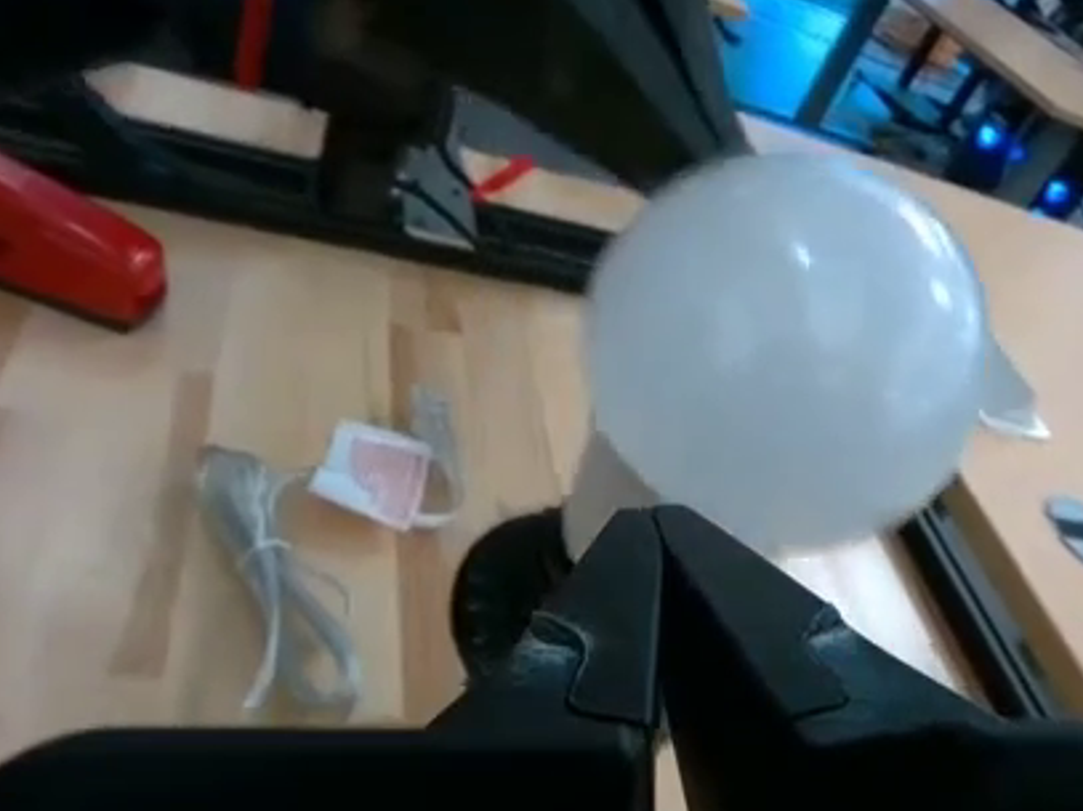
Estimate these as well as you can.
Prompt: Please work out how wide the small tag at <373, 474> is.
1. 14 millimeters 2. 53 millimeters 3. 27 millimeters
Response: 2. 53 millimeters

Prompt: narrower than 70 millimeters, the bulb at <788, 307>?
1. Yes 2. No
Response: 1. Yes

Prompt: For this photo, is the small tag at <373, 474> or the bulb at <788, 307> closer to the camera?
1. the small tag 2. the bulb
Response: 2. the bulb

